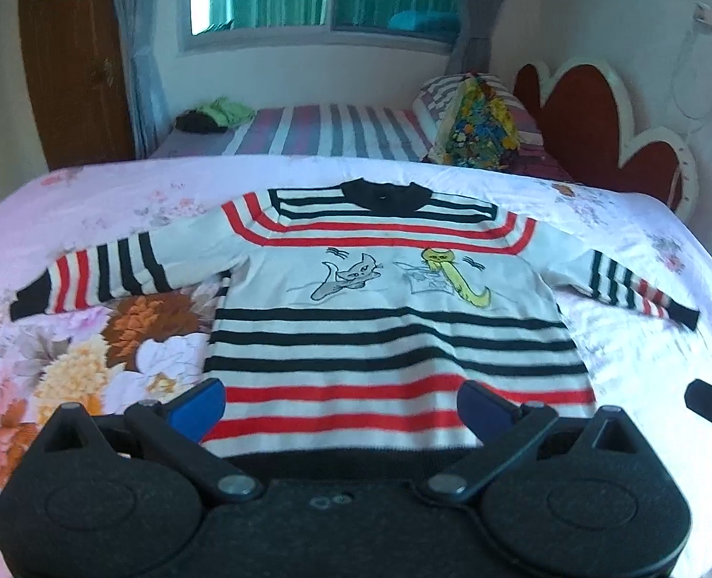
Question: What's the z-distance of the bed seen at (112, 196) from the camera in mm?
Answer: 560 millimeters

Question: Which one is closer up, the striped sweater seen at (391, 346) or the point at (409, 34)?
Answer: The striped sweater seen at (391, 346)

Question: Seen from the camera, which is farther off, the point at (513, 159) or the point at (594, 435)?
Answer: The point at (513, 159)

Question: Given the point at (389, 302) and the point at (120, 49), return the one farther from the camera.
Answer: The point at (120, 49)

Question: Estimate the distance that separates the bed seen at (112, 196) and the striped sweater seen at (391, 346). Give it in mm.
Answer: 598 millimeters

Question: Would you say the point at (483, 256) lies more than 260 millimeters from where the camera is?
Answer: Yes

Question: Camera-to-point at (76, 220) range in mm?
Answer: 489 millimeters

